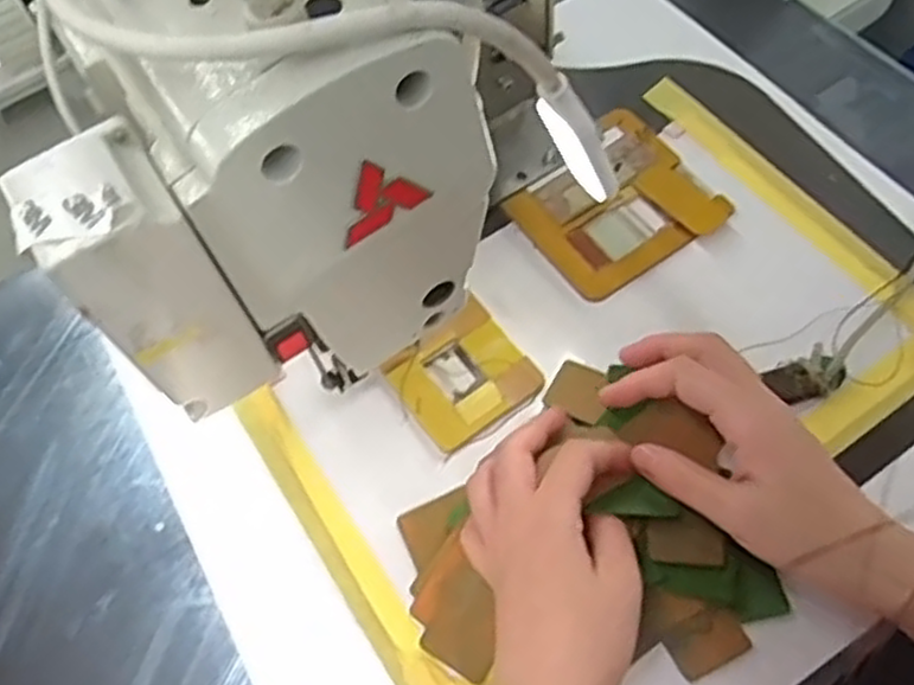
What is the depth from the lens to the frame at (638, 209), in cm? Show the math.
Edge pixels: (553, 266), (680, 157)
Physical size parallel to the image plane ≈ 10.5 cm
Size in the image = √((680 − 553)² + (266 − 157)²) = 167 px
Focal length ≈ 840 px
Depth = focal length × physical size / size in the image = 840 × 10.5 / 167 = 52.8 cm
